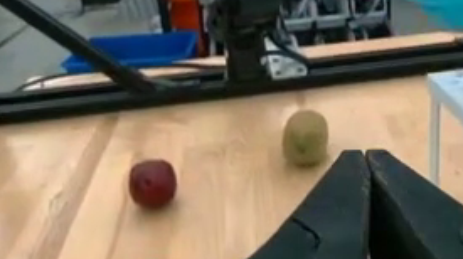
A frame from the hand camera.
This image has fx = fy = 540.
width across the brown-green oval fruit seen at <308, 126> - 4.5 centimeters
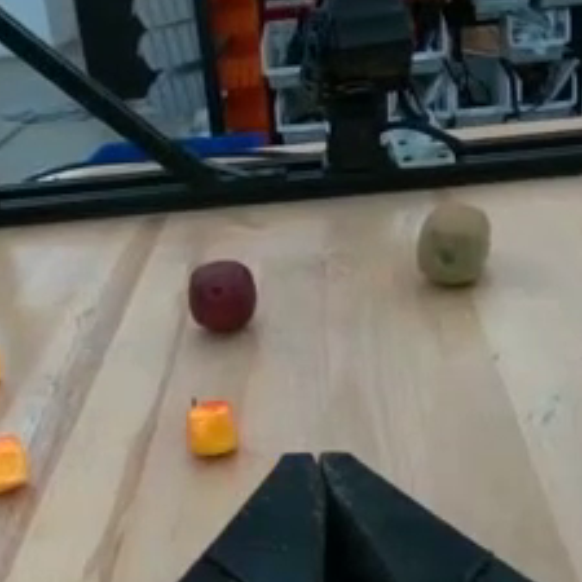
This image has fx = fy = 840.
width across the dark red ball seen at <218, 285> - 4.1 centimeters
